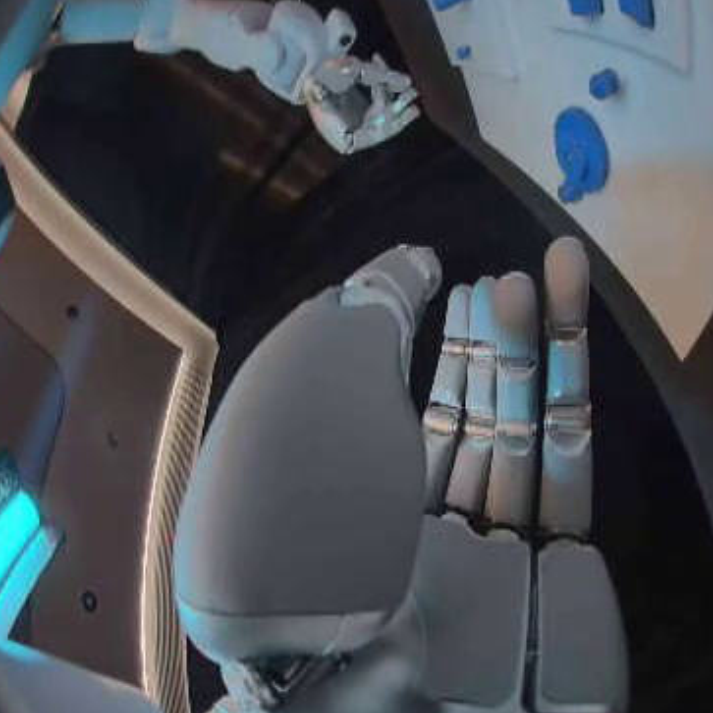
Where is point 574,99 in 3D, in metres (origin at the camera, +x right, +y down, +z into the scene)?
(0.164, -0.164, 0.121)

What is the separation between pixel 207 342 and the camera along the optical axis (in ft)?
5.097

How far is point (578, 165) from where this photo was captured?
0.141m

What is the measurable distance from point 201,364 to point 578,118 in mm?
1779

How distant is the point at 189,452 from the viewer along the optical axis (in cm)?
129.0

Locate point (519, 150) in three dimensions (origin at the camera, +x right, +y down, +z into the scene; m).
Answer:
(0.206, -0.218, 0.261)

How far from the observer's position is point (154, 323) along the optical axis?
52.56 inches

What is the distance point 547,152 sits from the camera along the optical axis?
201mm

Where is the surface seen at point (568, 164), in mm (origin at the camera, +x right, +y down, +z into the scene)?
(174, -132, 152)

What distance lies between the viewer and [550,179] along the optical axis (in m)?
0.221

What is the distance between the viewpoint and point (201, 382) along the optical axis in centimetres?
145.8

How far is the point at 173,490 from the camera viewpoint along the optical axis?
1.165 metres

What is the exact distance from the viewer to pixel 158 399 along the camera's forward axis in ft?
4.141
